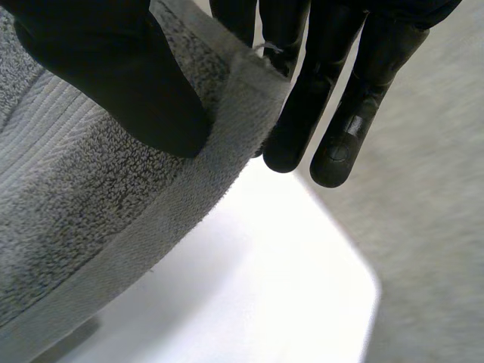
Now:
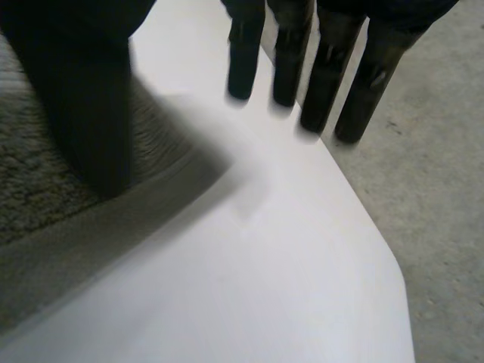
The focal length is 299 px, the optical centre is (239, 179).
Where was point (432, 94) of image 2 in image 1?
[378, 154]
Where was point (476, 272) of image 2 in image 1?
[435, 284]
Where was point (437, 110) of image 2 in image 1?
[384, 165]
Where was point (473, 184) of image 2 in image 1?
[419, 216]
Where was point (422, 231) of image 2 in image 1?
[390, 252]
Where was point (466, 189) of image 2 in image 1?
[415, 220]
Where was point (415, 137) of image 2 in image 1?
[372, 184]
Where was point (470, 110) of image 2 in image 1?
[406, 164]
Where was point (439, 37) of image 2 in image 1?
[376, 116]
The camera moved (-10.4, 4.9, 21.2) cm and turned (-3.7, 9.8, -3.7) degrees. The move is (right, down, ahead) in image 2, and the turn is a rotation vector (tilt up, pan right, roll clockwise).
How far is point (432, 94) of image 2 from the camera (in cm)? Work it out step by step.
In image 1: (378, 154)
Lens distortion: small
Without the rotation = (378, 154) rotated by (3.7, -9.8, 3.7) degrees = (322, 143)
Disparity in x = 322 - 432 = -110 px
Pixels from centre = 322 - 239 = 83 px
Depth = (focal length * move right - pixels from centre * move ahead) / disparity = (299 * (-10.4) - 83 * 21.2) / (-110) = (-3109.6 - 1759.6) / (-110) = -4869.2 / (-110) = 44.3 cm
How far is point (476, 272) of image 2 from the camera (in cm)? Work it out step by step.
In image 1: (435, 284)
Lens distortion: small
Without the rotation = (435, 284) rotated by (3.7, -9.8, 3.7) degrees = (360, 264)
Disparity in x = 360 - 476 = -116 px
Pixels from centre = 360 - 239 = 121 px
Depth = (focal length * move right - pixels from centre * move ahead) / disparity = (299 * (-10.4) - 121 * 21.2) / (-116) = (-3109.6 - 2565.2) / (-116) = -5674.8 / (-116) = 48.9 cm
